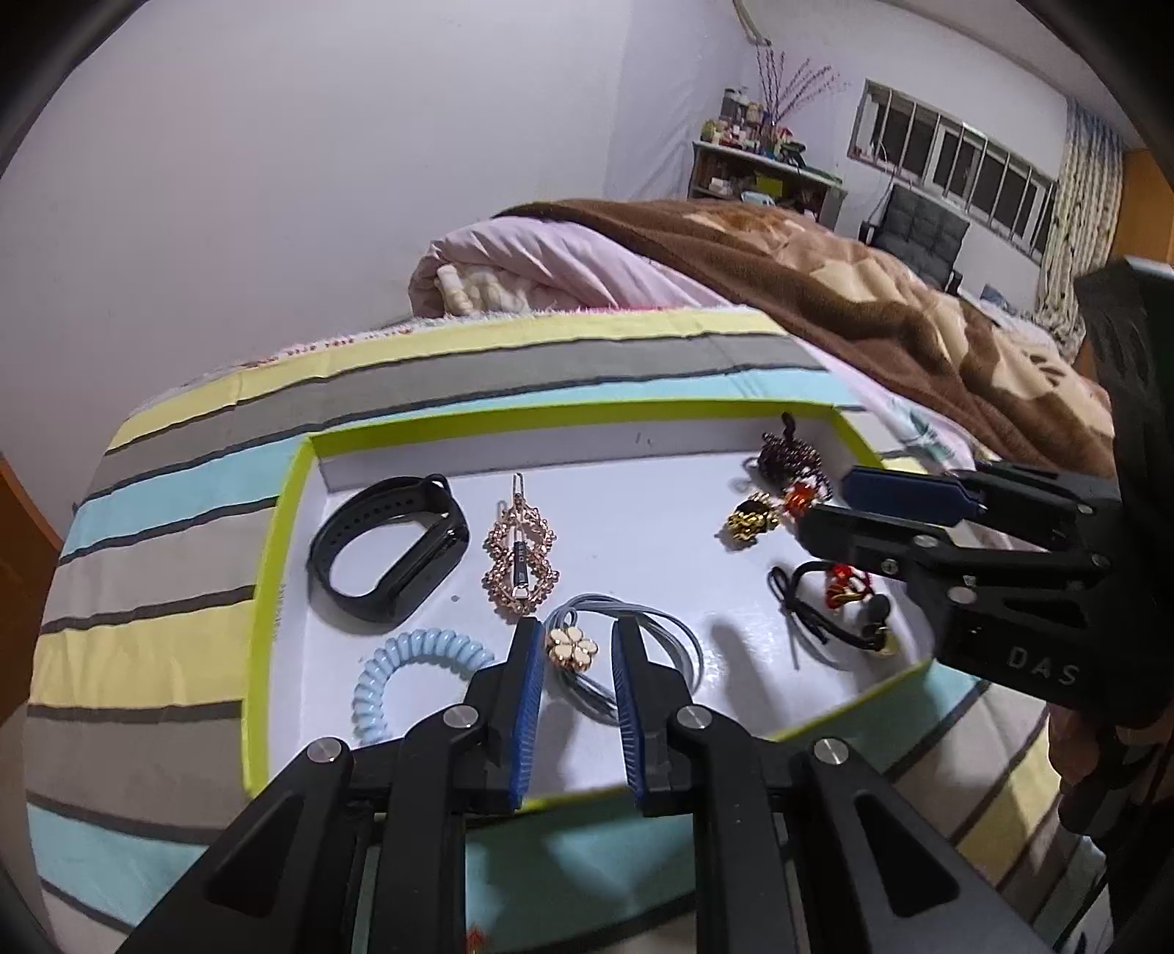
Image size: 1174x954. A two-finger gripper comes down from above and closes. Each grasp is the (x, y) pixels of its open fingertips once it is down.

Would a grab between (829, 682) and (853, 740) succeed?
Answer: Yes

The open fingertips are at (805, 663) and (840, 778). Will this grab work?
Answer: Yes

